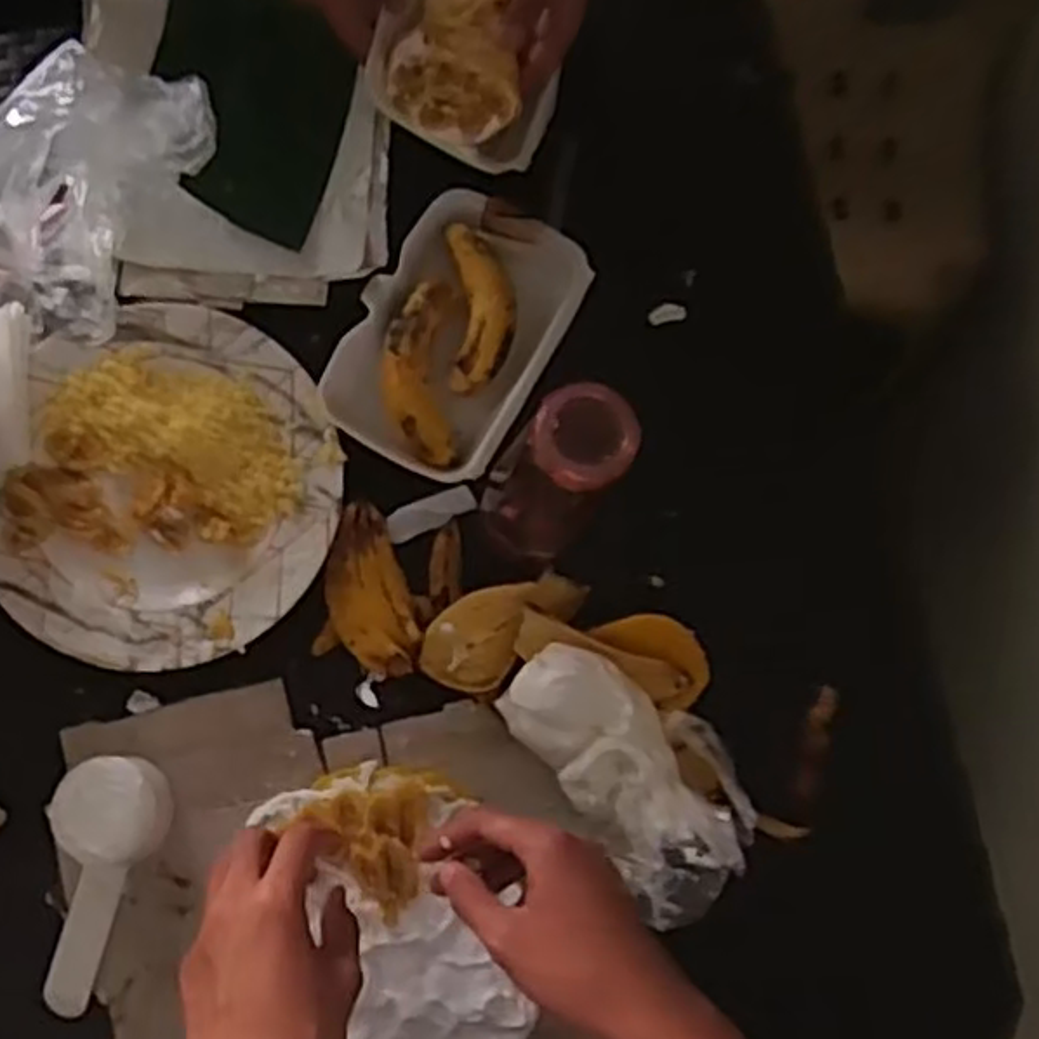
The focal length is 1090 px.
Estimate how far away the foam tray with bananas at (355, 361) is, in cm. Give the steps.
Endpoints: (535, 220), (395, 464)
True size ≈ 17.8 cm
Apparent size = √((535 - 395)² + (464 - 220)²) = 281 px
Depth = focal length · true size / apparent size = 1090 · 17.8 / 281 = 69.0 cm
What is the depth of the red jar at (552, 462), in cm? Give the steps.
Endpoints: (616, 390), (502, 554)
True size ≈ 10.8 cm
Apparent size = √((616 - 502)² + (554 - 390)²) = 200 px
Depth = focal length · true size / apparent size = 1090 · 10.8 / 200 = 58.9 cm
